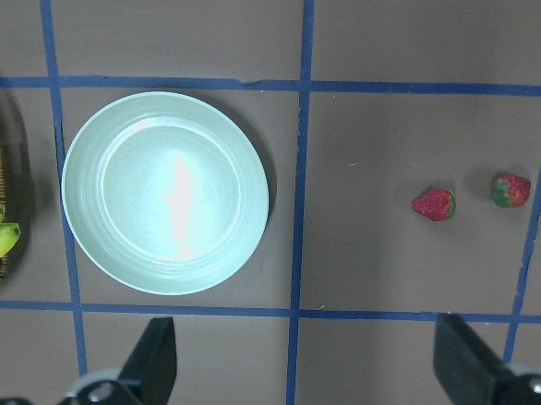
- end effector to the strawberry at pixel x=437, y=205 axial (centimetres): 26
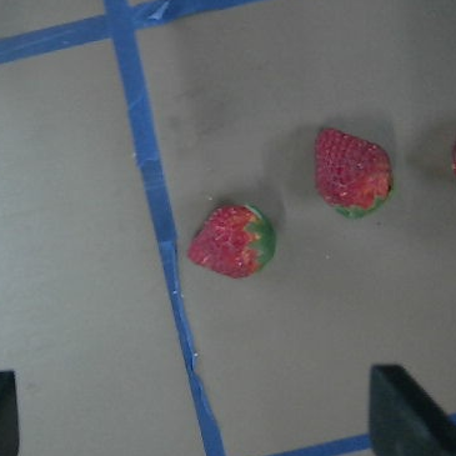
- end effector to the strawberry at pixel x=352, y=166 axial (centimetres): 8
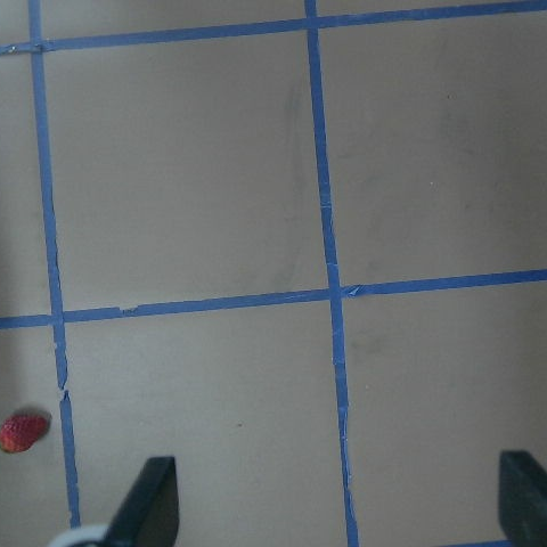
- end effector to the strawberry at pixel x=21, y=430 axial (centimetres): 27
